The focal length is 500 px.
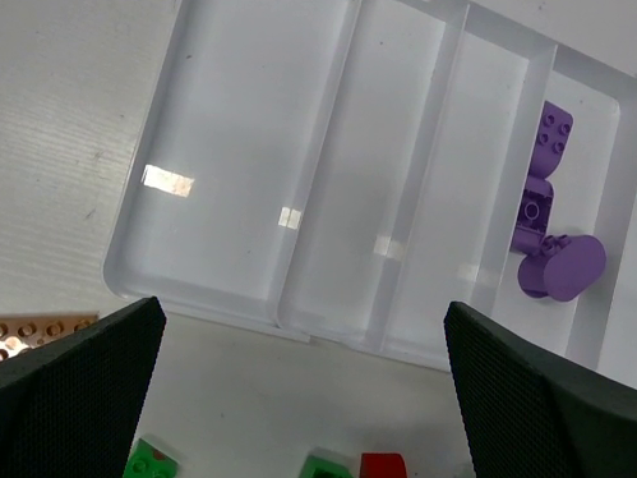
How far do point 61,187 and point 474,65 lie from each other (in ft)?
1.036

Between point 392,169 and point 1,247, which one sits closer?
point 1,247

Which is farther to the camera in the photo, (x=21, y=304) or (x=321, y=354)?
(x=321, y=354)

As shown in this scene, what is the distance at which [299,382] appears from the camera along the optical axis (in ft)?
1.186

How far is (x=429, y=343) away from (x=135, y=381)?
29.0cm

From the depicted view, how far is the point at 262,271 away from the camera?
35.3cm

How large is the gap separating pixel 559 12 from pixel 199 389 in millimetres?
418

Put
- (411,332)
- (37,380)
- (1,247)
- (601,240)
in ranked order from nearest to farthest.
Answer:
(37,380)
(1,247)
(411,332)
(601,240)

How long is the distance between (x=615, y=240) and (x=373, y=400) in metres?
0.236

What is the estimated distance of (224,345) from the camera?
13.71 inches

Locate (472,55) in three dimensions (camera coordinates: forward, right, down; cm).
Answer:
(39.7, 12.2, -14.5)

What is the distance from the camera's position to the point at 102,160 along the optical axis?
32.9cm

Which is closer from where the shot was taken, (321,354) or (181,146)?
(181,146)

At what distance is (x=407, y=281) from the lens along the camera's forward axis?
38.0 centimetres

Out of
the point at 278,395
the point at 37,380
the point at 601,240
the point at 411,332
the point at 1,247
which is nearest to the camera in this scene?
the point at 37,380

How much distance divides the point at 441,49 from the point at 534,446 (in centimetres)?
35.7

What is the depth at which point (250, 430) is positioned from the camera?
0.352m

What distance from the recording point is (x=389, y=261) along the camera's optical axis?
14.71 inches

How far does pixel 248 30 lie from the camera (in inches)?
13.89

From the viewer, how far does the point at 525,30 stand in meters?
0.380

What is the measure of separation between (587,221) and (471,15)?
19.7 centimetres

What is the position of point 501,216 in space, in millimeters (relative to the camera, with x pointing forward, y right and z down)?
(389, 142, -17)

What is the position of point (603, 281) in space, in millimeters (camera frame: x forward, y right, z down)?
(404, 233, 35)
